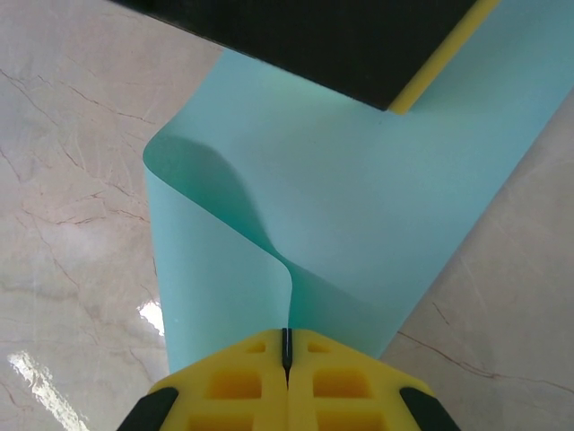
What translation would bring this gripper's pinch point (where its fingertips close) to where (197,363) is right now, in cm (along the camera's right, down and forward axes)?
(-1.9, -0.5, -2.0)

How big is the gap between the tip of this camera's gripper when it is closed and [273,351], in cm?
1.7

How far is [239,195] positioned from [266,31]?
6.9 cm

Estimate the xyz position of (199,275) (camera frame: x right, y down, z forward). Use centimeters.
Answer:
(-2.6, 1.8, 10.9)

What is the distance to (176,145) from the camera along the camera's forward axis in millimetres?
117

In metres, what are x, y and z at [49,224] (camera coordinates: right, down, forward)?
(-0.089, 0.003, 0.133)

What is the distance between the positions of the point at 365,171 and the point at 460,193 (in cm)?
2.5

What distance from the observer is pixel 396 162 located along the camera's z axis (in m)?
0.10

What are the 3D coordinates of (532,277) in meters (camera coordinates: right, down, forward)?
(0.062, 0.015, 0.087)

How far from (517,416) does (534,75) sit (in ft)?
0.28

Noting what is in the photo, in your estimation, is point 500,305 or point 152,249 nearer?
point 500,305

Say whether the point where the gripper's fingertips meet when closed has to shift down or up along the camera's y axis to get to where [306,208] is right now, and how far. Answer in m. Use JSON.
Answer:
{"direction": "up", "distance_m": 0.037}

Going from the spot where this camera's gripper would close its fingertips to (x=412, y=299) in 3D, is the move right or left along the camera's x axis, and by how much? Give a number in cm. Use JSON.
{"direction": "right", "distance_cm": 3.3}

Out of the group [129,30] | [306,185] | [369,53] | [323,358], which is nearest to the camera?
[369,53]

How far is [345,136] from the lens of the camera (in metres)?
0.10

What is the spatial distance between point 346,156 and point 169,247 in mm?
63

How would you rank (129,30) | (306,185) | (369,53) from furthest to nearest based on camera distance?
(129,30)
(306,185)
(369,53)

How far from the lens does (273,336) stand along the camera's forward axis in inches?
3.36

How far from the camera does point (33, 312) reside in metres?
0.13

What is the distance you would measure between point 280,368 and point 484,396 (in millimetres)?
57

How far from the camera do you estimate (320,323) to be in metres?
0.10

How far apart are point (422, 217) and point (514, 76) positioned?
0.04m

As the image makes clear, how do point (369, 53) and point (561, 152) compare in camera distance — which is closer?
point (369, 53)

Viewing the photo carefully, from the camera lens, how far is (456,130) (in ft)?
0.31

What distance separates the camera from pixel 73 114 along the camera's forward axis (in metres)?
0.14

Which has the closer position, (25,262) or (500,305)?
(500,305)

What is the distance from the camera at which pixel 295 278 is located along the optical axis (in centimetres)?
10.1
